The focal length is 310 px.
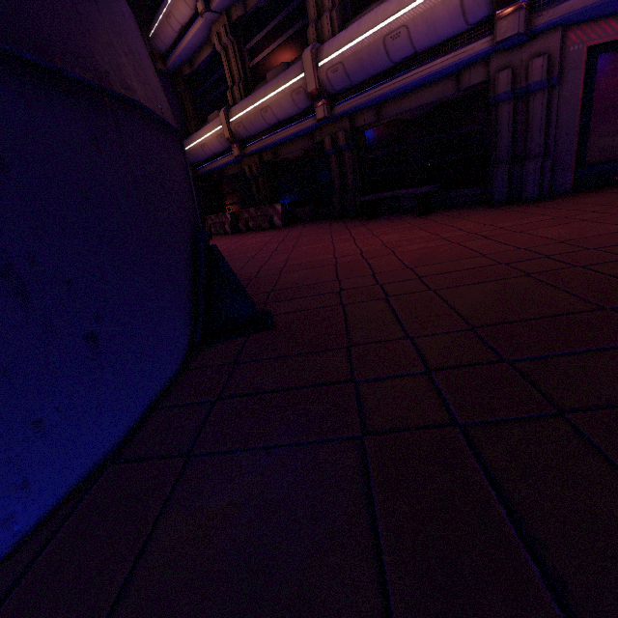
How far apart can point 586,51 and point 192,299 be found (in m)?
8.30

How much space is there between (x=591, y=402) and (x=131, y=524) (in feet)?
6.78

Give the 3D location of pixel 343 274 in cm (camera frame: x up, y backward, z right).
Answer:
(46, -412, 46)

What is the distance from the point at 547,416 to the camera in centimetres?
137

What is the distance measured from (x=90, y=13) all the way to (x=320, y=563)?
2.53 meters

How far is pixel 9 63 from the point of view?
1.02 meters

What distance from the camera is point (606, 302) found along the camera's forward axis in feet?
7.14

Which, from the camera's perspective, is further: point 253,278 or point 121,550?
point 253,278

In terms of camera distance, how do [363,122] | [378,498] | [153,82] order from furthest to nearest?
[363,122] > [153,82] > [378,498]

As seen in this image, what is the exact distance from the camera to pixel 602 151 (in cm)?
637

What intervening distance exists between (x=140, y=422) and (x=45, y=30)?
1.91m

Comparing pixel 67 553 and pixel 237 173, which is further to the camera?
pixel 237 173

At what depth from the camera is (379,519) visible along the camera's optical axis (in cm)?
110

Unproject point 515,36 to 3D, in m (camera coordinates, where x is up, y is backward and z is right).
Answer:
(4.80, -5.44, 3.63)

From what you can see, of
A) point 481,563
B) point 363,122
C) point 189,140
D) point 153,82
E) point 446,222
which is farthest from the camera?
point 189,140

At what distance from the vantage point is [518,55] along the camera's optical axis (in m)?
6.00

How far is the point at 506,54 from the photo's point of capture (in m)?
6.12

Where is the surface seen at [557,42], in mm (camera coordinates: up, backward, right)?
(4803, -5559, 4473)

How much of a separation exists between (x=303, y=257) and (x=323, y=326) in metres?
3.21

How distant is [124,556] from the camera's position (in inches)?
45.3

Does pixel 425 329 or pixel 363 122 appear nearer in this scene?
pixel 425 329

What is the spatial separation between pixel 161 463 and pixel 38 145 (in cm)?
145

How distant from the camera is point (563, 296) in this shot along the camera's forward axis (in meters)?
2.38
